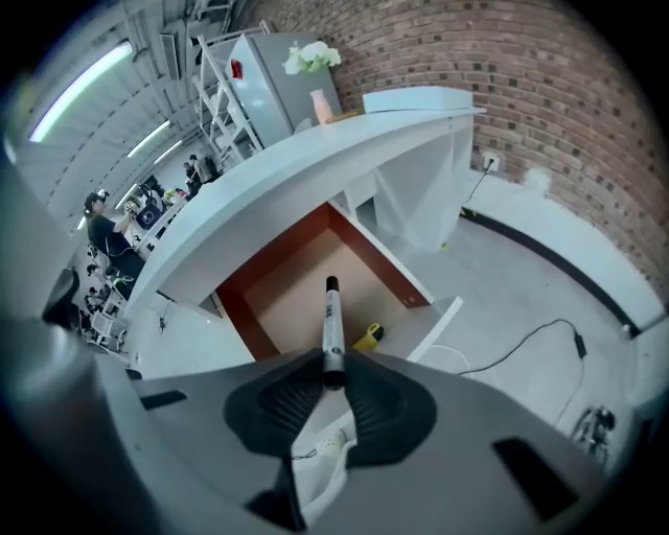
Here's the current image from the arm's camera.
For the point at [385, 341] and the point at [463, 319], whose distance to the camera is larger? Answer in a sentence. It would be the point at [463, 319].
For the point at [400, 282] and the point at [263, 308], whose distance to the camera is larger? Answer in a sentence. It would be the point at [263, 308].
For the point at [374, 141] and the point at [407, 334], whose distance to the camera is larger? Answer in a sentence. It would be the point at [407, 334].
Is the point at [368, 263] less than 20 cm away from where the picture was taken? no
